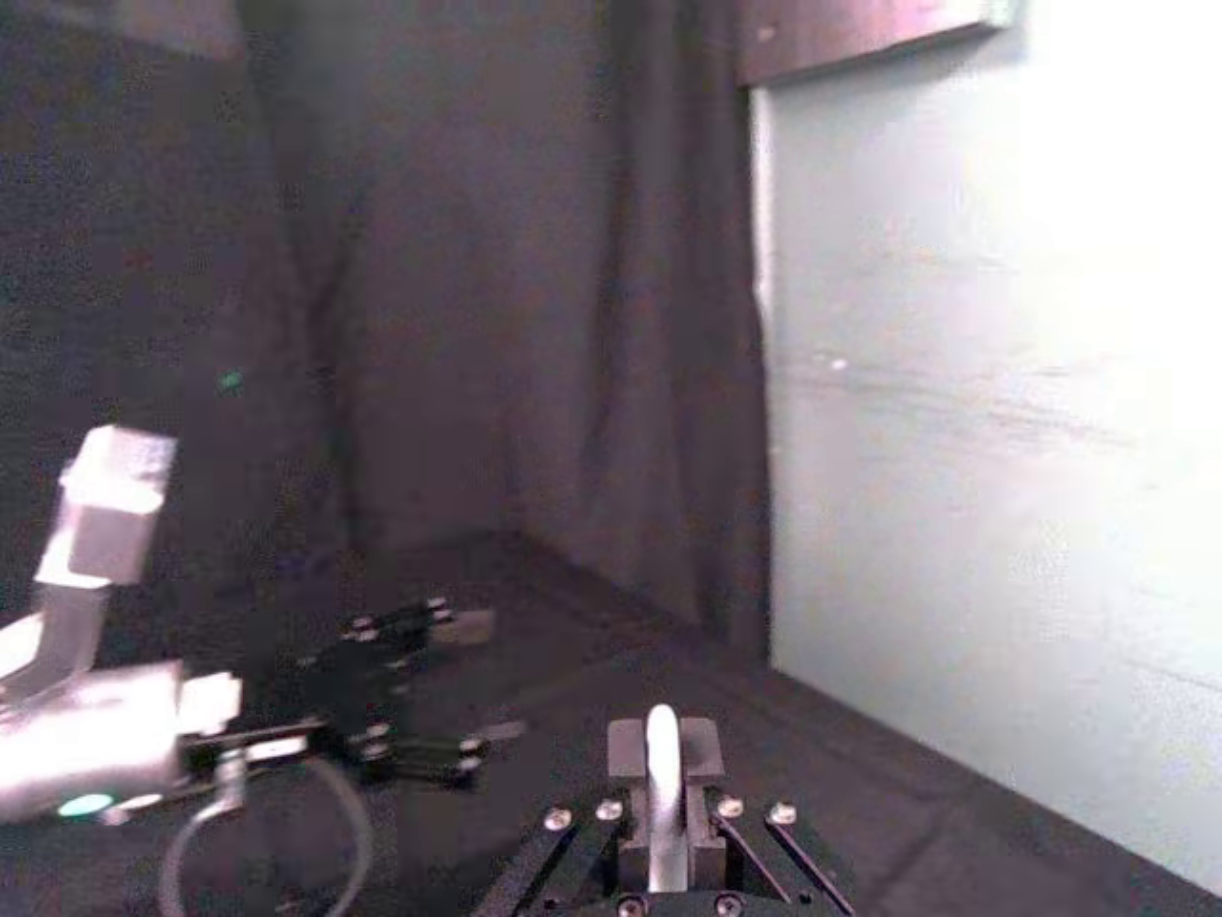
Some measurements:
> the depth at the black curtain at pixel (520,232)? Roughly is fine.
31 inches
